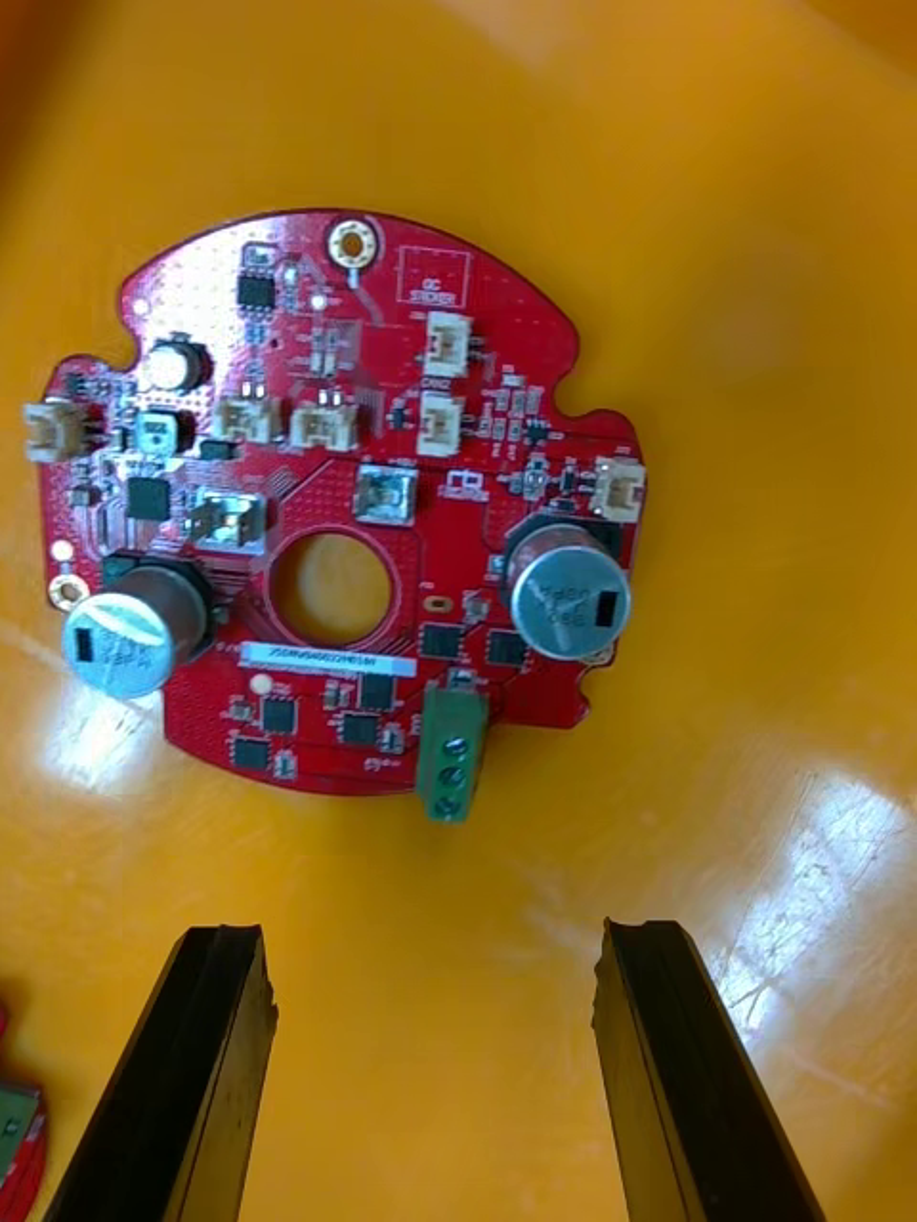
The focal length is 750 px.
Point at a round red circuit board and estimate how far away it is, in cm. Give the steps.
Pixel: (344, 516)
Endpoints: (270, 784), (389, 217)
Apparent size = √((389 - 270)² + (784 - 217)²) = 579 px
True size ≈ 9.1 cm
Distance = focal length · true size / apparent size = 750 · 9.1 / 579 = 11.8 cm
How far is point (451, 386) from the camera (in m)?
0.107
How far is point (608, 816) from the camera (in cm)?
13.2
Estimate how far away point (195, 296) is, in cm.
10.5
